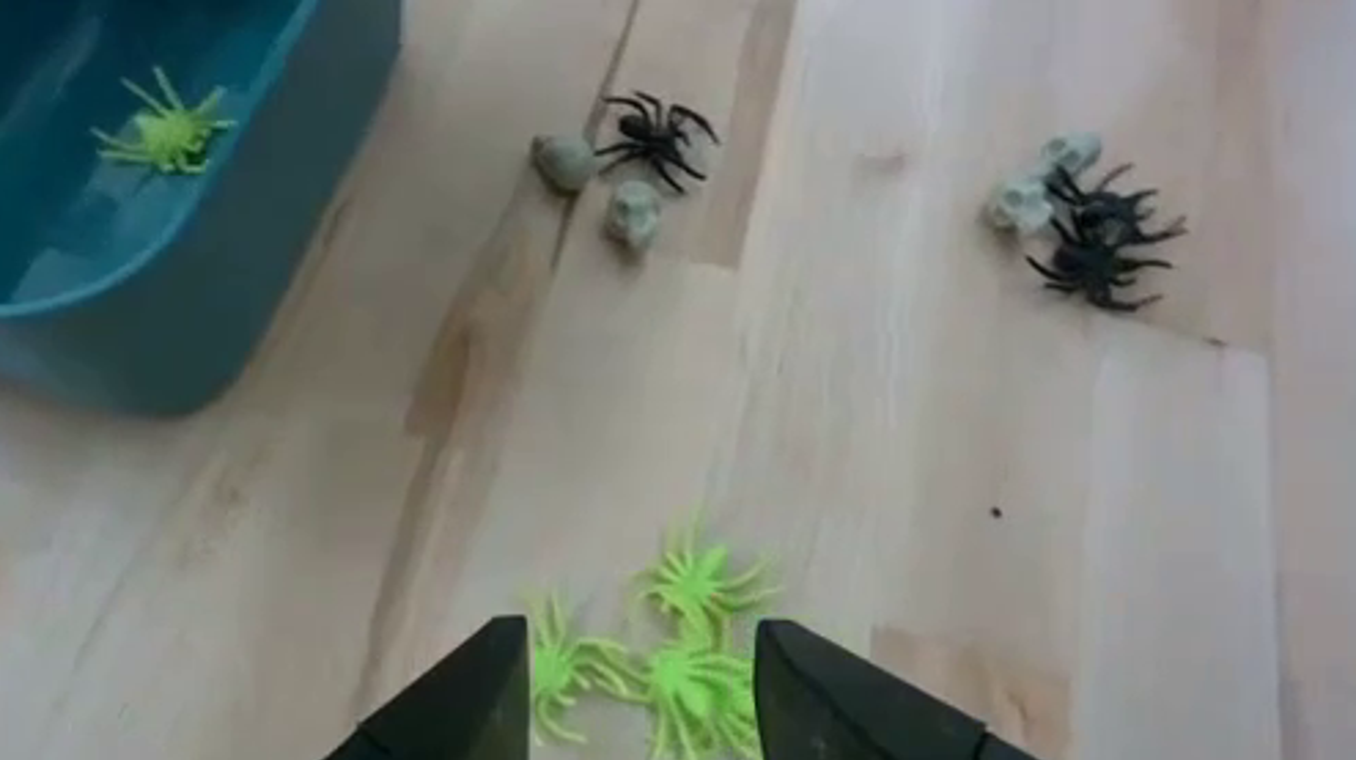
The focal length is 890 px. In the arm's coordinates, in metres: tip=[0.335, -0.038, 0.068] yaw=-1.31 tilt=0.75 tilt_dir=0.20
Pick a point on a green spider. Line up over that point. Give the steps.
Green spider: at (177, 127)
Where the gripper would land: (595, 741)
Gap right in the picture ≈ -0.103 m
Gap up in the picture ≈ 0.148 m
Picture right, in the arm's axes = (cos(yaw), sin(yaw)) = (cos(-1.31), sin(-1.31)) = (0.258, -0.966)
Picture up, in the arm's axes = (-sin(yaw), cos(yaw)) = (0.966, 0.258)
Move = gap right · picture right + gap up · picture up = -0.103 · (0.258, -0.966) + 0.148 · (0.966, 0.258) = (0.116, 0.138) m
Target = tip + move = (0.335, -0.038) + (0.116, 0.138) = (0.451, 0.100) m
Distance to move = √(0.116² + 0.138²) = 0.180 m
Lined up before the move (within 0.02 m)? 0.180 ≥ 0.02, so no
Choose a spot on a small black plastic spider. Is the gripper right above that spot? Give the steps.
Small black plastic spider: at (1085, 272)
Where the gripper would land: (595, 741)
Gap right in the picture ≈ 0.122 m
Gap up in the picture ≈ 0.112 m
Picture right, in the arm's axes = (cos(yaw), sin(yaw)) = (cos(-1.31), sin(-1.31)) = (0.258, -0.966)
Picture up, in the arm's axes = (-sin(yaw), cos(yaw)) = (0.966, 0.258)
Move = gap right · picture right + gap up · picture up = 0.122 · (0.258, -0.966) + 0.112 · (0.966, 0.258) = (0.140, -0.089) m
Target = tip + move = (0.335, -0.038) + (0.140, -0.089) = (0.475, -0.127) m
Distance to move = √(0.140² + (-0.089)²) = 0.166 m
Lined up (within 0.02 m)? 0.166 ≥ 0.02, so no
